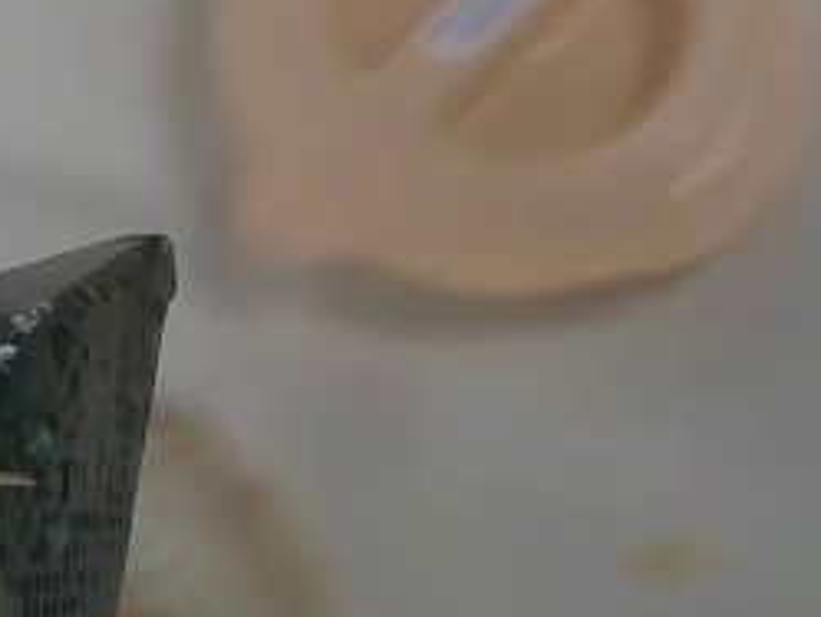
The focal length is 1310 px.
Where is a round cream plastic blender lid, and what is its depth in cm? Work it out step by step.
Position in the image: (512, 41)
Edges: (215, 32), (812, 32)
Span in the image = 812 - 215 = 597 px
Actual span ~ 13.0 cm
Distance from the camera = focal length * actual span / span in the image = 1310 * 13.0 / 597 = 28.5 cm
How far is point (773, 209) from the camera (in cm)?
28.7
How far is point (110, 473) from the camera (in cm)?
8.6
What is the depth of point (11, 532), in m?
0.068
